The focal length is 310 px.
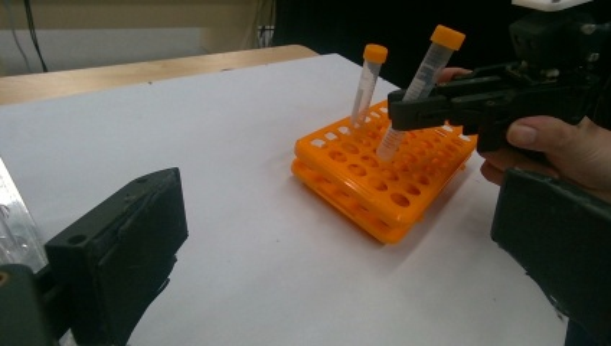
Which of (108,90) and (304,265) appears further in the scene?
(108,90)

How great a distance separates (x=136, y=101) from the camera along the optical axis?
365 mm

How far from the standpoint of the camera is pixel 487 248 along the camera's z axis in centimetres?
31.0

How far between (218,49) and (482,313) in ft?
7.062

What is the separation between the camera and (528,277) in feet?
0.957

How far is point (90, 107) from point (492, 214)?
0.463 meters

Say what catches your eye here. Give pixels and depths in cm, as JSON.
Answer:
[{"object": "tube", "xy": [424, 71], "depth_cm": 22.9}, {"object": "orange rack", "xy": [375, 188], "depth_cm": 27.7}]

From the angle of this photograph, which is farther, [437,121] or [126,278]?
[437,121]

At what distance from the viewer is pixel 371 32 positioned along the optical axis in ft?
4.088

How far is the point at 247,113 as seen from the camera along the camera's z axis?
1.312 ft

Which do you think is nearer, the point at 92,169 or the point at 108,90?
the point at 92,169

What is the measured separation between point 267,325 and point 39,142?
10.39 inches

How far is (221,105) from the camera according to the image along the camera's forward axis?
0.400 m

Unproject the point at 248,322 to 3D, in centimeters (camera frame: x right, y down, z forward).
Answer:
(-3.7, 9.8, 20.5)

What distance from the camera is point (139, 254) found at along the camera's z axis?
0.068 metres

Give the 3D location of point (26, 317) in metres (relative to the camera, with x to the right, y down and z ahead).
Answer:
(-0.041, 0.022, 0.046)

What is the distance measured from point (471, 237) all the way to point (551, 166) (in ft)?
0.346

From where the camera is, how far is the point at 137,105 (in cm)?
35.9
